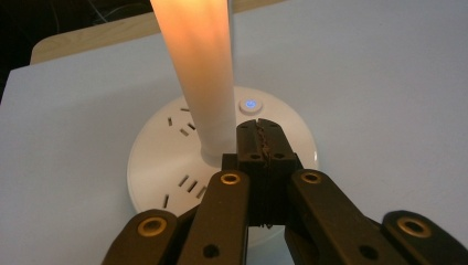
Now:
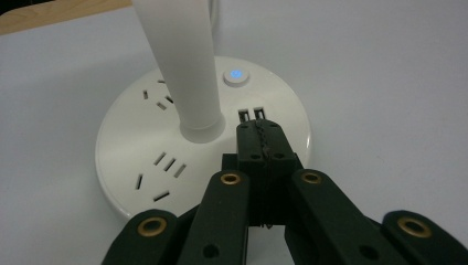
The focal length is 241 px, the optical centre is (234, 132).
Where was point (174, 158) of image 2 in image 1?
[196, 180]
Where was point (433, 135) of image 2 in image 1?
[434, 160]
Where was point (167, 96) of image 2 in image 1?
[189, 123]
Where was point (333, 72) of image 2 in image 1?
[340, 99]
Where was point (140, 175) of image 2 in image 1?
[167, 195]
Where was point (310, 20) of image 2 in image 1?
[318, 48]
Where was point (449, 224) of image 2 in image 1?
hidden
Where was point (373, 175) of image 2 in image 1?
[377, 197]
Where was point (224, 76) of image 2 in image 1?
[240, 106]
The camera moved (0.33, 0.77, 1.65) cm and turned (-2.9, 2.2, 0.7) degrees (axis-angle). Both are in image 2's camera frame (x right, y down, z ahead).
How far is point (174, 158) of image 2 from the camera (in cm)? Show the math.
Same point in image 1: (196, 180)
Lens distortion: small
With the camera's turn undone = (196, 180) rotated by (2.9, -2.2, -0.7) degrees = (187, 168)
Shift in x = 187 − 174 = 13 px
Pixels from centre = 187 − 234 = -47 px
Depth = (focal length × move right − pixels from centre × move ahead) ÷ shift = (241 × 0.33 − (-47) × 1.65) ÷ 13 = (79.53 − (-77.55)) ÷ 13 = 157.08 ÷ 13 = 12.1 cm
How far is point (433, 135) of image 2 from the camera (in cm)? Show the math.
Same point in image 1: (434, 160)
Lens distortion: small
With the camera's turn undone = (434, 160) rotated by (2.9, -2.2, -0.7) degrees = (418, 145)
Shift in x = 418 − 433 = -15 px
Pixels from centre = 418 − 234 = 184 px
Depth = (focal length × move right − pixels from centre × move ahead) ÷ shift = (241 × 0.33 − 184 × 1.65) ÷ (-15) = (79.53 − 303.6) ÷ (-15) = -224.07 ÷ (-15) = 14.9 cm
